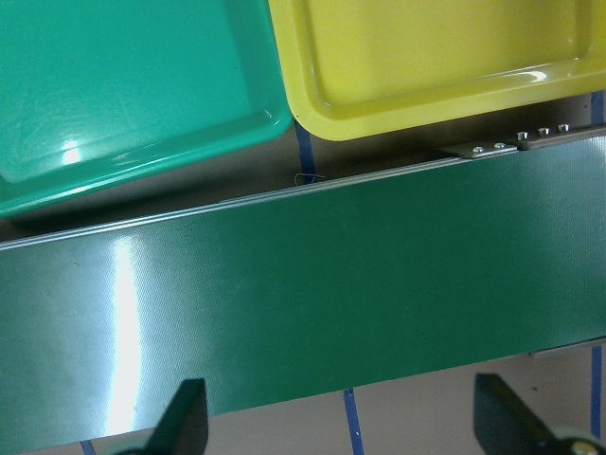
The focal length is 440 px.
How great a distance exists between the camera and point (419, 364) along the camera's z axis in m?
0.320

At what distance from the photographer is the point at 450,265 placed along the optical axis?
30.1 cm

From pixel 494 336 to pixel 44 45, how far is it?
1.257 feet

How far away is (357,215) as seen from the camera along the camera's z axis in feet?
0.943

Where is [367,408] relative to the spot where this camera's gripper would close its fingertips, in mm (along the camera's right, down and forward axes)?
(45, 111, 249)

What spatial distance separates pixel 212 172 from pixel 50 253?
0.409ft

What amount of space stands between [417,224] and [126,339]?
0.212 m

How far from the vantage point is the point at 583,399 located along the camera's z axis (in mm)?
426

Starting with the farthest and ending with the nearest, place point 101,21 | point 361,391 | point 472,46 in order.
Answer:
point 361,391, point 472,46, point 101,21

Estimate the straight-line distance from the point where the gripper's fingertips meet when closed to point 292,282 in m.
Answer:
0.140

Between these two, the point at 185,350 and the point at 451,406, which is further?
the point at 451,406

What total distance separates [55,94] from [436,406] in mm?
417

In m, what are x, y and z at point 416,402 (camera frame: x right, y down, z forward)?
(0.101, 0.167, 0.411)

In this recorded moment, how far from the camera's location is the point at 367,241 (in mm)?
292

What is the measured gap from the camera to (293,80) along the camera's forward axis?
0.300m

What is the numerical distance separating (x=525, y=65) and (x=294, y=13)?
7.19 inches

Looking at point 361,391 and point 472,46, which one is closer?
point 472,46

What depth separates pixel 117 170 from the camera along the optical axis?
31.5cm

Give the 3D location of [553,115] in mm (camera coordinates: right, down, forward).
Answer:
(196, -88, 350)

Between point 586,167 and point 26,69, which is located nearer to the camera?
point 586,167

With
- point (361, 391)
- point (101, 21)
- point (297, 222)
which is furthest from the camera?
point (361, 391)

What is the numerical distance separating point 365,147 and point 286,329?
0.152 meters

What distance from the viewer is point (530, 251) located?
0.995 ft

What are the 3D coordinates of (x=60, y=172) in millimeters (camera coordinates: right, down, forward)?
(-187, -40, 329)

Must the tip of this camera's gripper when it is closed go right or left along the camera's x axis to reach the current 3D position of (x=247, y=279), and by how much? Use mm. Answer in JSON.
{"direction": "left", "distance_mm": 52}

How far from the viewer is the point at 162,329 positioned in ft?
0.978

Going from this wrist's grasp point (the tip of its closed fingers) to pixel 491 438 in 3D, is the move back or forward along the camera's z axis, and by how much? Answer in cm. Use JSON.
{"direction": "back", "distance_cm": 2.9}
